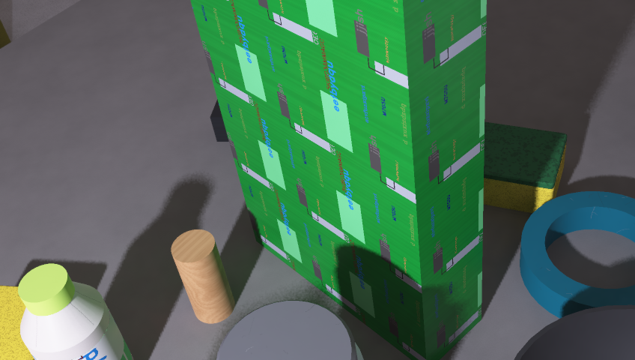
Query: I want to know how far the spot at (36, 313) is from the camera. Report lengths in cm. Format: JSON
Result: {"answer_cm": 46.6}
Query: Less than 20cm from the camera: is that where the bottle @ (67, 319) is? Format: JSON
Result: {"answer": false}
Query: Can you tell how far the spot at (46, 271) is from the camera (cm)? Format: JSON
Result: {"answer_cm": 47.6}
